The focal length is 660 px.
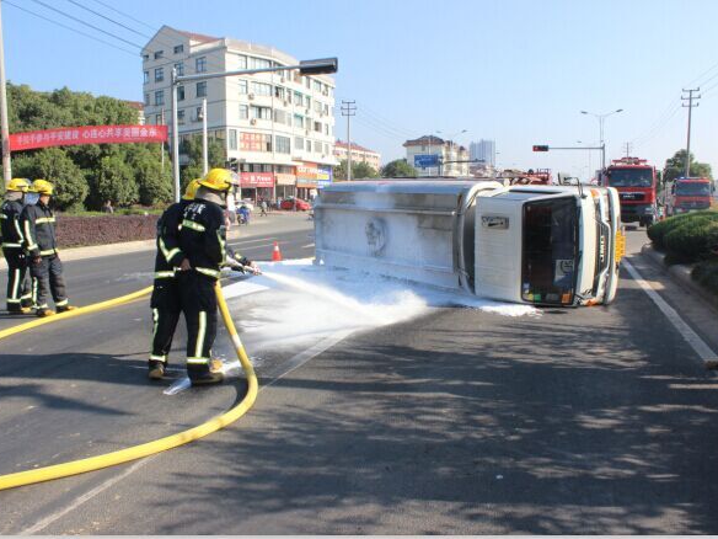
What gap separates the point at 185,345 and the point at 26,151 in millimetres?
31934

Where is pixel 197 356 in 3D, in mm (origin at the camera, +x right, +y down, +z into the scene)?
(-1365, 731, 5510)

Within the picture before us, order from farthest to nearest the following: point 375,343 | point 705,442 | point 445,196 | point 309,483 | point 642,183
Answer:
point 642,183, point 445,196, point 375,343, point 705,442, point 309,483

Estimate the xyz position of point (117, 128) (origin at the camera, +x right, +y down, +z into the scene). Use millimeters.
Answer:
(-10029, -5843, 27030)

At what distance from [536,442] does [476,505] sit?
1012mm

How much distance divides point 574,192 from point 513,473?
16.6ft

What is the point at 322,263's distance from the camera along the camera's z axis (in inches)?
487

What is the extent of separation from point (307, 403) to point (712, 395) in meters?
3.28

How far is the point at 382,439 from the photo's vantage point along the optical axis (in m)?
4.38

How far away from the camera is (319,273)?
1198 cm

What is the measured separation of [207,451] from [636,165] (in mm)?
29002

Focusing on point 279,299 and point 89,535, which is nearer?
point 89,535

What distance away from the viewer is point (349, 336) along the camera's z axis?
7.40 m

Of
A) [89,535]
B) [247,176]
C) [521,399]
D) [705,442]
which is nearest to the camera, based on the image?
[89,535]

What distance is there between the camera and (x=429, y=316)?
342 inches

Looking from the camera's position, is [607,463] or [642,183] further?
[642,183]

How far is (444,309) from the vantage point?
364 inches

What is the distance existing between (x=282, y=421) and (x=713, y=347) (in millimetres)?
4946

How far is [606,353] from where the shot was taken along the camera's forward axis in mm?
6805

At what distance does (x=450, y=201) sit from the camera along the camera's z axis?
9.35 meters

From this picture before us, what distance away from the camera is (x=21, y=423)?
4.65 metres

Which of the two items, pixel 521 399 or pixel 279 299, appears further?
pixel 279 299

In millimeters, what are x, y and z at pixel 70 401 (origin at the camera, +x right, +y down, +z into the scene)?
(-2277, 1044, 5133)
